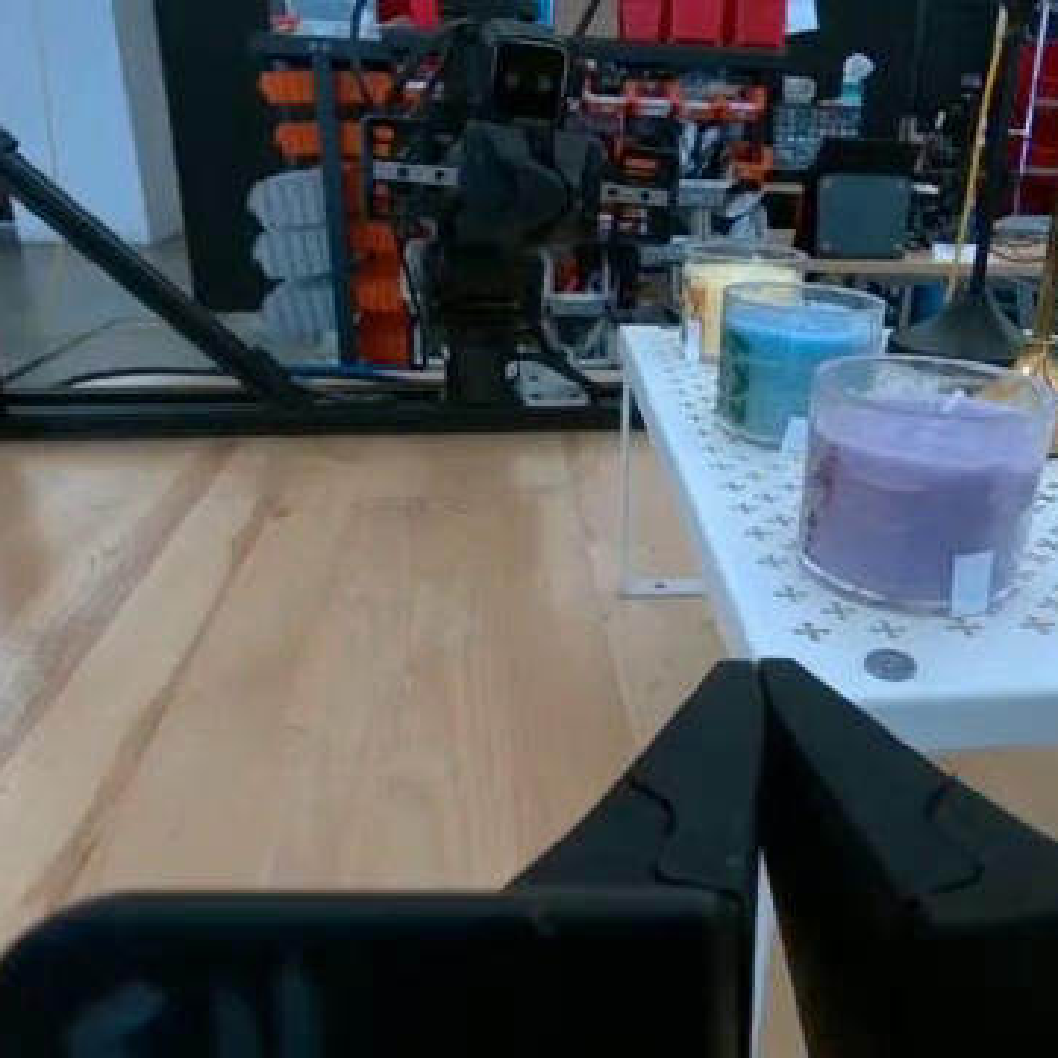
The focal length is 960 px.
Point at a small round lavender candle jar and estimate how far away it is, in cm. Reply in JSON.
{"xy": [933, 427], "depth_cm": 18.8}
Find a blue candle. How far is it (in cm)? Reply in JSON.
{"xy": [794, 324], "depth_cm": 28.7}
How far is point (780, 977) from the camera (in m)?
0.28
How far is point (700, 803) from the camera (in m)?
0.07
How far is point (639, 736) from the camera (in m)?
0.39
